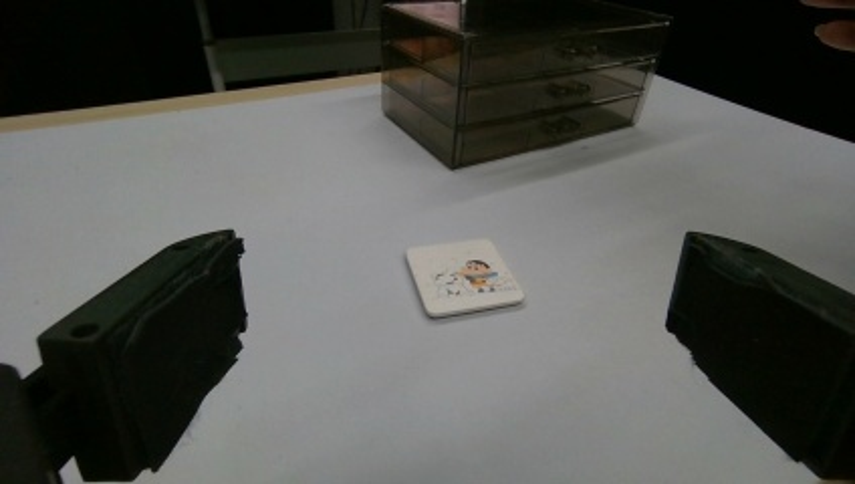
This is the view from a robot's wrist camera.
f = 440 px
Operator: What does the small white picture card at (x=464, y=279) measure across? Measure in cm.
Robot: That'd be about 5.5 centimeters.
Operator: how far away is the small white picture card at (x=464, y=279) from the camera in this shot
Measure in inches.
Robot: Its depth is about 10.0 inches.
